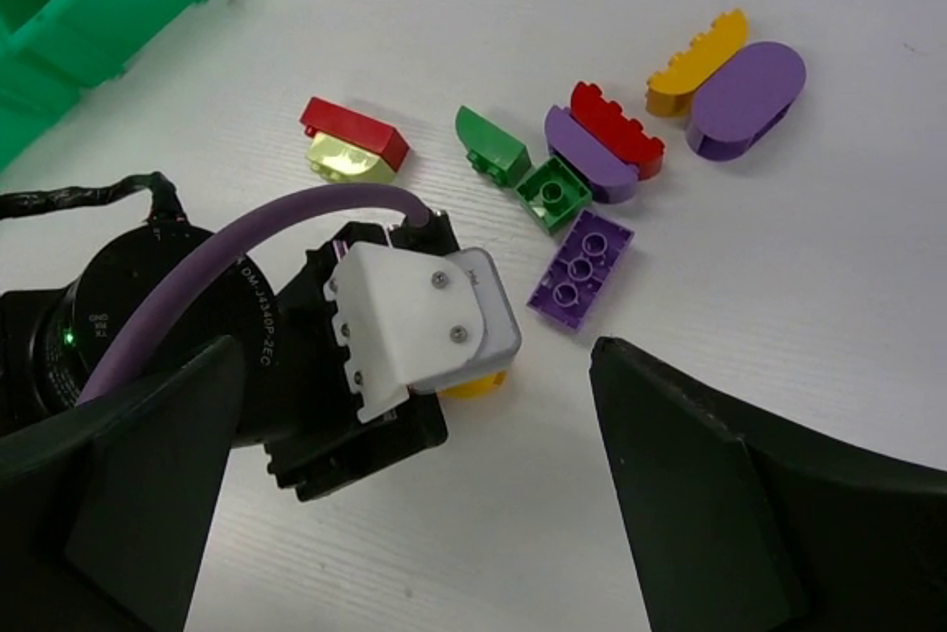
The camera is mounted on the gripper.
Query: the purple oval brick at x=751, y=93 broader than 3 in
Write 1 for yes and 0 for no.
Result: 0
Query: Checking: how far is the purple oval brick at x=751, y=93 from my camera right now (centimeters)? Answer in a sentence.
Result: From the viewpoint of this photo, the purple oval brick at x=751, y=93 is 34.0 cm away.
